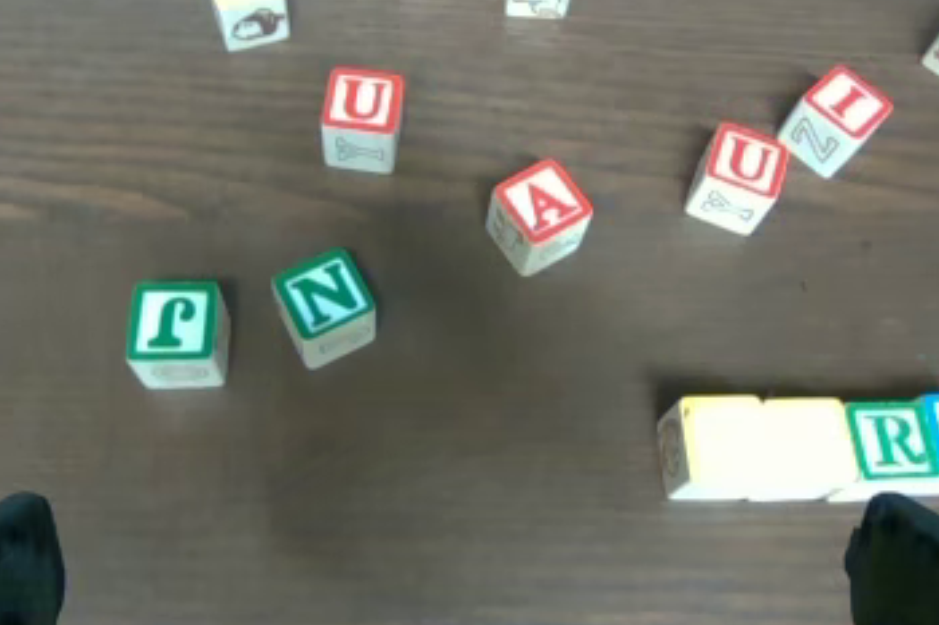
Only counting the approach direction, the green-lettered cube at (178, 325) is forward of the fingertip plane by 18.9 centimeters.
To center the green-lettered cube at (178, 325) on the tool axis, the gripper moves 9.4 centimeters left and 9.0 centimeters down.
